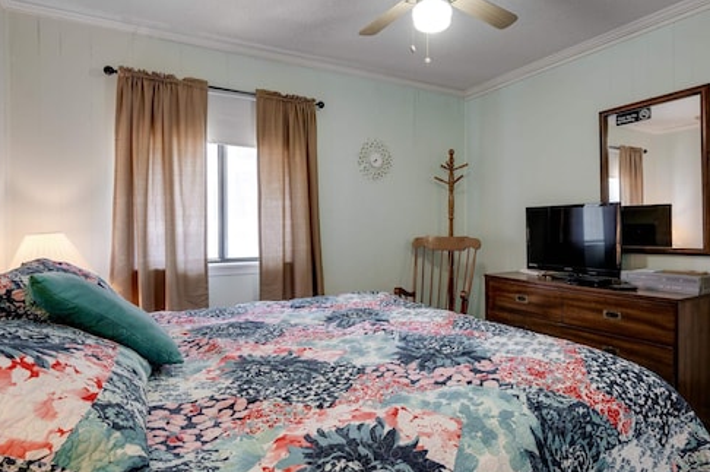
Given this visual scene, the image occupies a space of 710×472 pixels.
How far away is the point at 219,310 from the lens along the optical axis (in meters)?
2.49

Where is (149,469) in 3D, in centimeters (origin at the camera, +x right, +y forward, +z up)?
(-38, 88, -44)

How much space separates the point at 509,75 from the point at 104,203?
352 centimetres

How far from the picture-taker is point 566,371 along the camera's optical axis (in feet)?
4.47

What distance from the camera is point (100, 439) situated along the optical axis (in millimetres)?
851

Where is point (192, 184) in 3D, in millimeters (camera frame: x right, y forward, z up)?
(-1189, 3343, 383)

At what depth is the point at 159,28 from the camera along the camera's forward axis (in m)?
3.23

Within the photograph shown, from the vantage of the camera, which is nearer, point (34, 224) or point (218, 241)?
point (34, 224)

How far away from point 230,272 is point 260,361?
2155 millimetres

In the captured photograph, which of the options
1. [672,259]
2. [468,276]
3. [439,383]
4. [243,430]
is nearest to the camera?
[243,430]

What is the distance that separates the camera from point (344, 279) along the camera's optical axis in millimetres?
4054

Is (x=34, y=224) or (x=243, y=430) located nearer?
(x=243, y=430)

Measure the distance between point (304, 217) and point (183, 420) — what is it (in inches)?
104

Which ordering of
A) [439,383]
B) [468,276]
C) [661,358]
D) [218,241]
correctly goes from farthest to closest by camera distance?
1. [468,276]
2. [218,241]
3. [661,358]
4. [439,383]

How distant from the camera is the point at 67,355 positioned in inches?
40.0

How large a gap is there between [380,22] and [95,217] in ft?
7.61

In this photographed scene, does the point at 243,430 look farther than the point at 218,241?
No

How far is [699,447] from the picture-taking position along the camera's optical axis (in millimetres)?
1382

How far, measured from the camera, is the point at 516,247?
4085 mm

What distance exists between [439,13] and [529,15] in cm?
134

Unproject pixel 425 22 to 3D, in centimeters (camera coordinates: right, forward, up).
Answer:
(33, 199, 99)

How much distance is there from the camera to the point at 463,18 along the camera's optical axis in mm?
2956

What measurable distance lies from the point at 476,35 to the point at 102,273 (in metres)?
3.18
